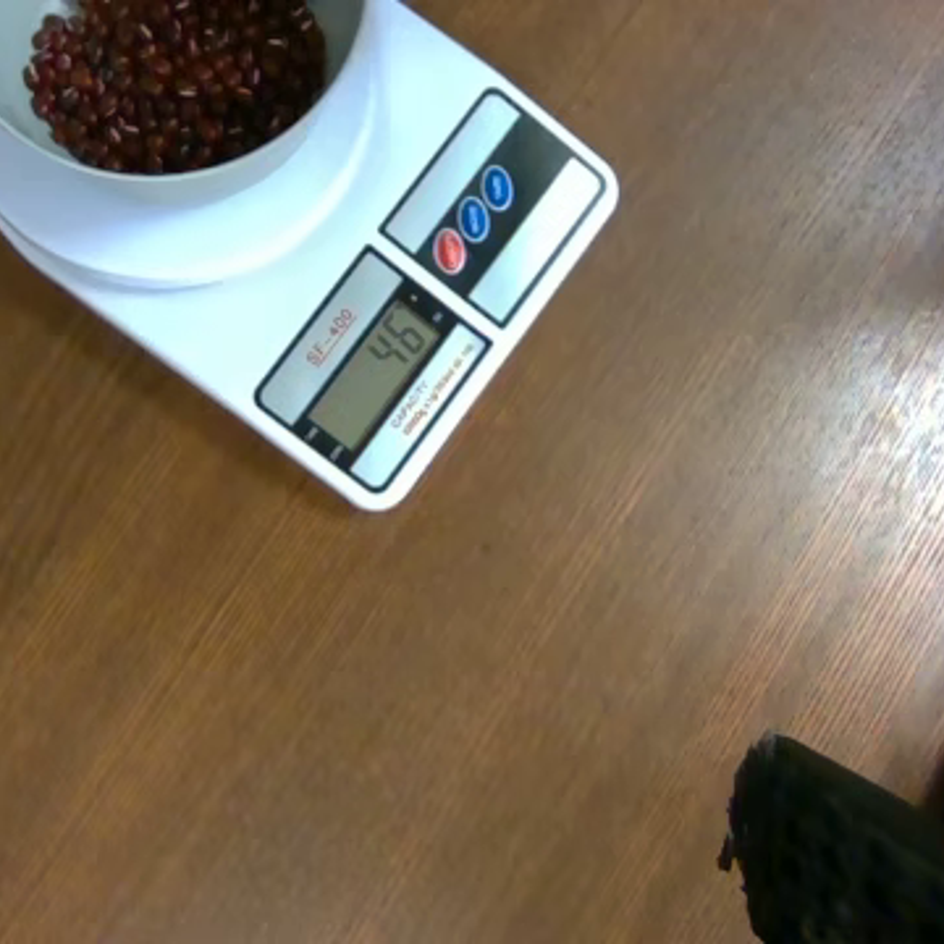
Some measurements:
lateral move to align with the scale at column 415, row 289 = right: 2 cm
